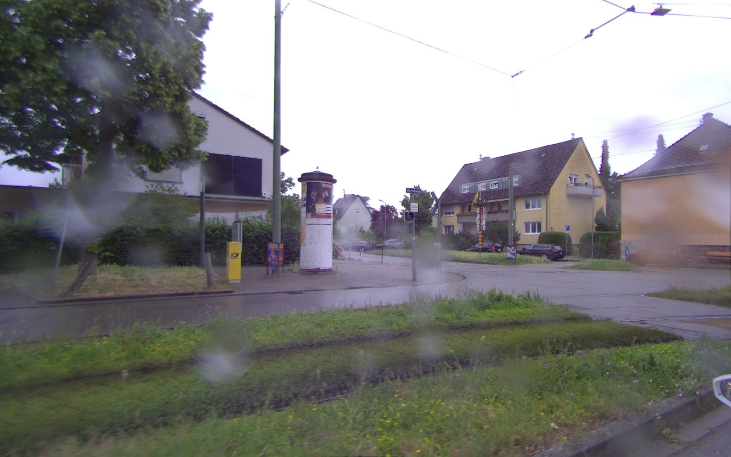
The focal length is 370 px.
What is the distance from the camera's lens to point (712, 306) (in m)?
8.27

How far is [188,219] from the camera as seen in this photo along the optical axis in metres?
17.3

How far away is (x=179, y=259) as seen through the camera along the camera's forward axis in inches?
672

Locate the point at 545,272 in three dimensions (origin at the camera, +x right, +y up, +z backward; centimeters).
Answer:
(823, -182, -1742)

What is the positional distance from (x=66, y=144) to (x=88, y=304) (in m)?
7.99

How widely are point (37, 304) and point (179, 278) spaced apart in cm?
375

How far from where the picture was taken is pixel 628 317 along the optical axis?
23.4ft

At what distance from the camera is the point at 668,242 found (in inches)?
1027

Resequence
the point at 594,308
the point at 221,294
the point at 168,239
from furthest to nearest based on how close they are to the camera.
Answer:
the point at 168,239 → the point at 221,294 → the point at 594,308

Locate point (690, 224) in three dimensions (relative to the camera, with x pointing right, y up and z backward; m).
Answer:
(24.43, 0.49, -28.45)

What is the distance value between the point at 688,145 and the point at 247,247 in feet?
112

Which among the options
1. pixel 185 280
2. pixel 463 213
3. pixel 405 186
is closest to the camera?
pixel 185 280

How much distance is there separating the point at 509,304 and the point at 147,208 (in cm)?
1674

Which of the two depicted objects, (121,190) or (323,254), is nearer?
(323,254)

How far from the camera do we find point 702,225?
91.3ft

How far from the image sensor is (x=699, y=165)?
27859 mm

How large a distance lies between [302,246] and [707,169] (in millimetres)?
30666

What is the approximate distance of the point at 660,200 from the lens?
29998 mm

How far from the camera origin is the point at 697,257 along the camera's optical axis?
28134 mm

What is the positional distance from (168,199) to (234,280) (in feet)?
29.3

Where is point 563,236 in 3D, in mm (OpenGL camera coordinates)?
(19824, -478, -38055)

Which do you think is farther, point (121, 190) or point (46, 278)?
point (121, 190)

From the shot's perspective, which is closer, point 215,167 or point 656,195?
point 215,167
